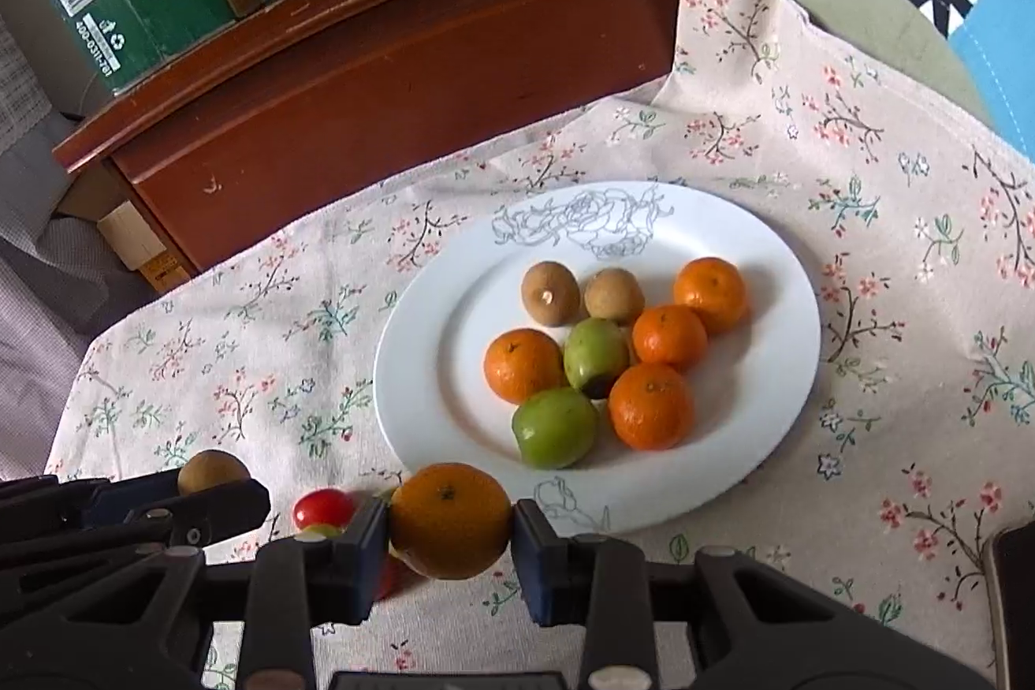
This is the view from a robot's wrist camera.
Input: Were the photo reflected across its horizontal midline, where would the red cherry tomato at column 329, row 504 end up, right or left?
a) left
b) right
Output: a
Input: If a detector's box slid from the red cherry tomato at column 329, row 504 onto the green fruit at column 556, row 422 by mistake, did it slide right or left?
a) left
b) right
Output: b
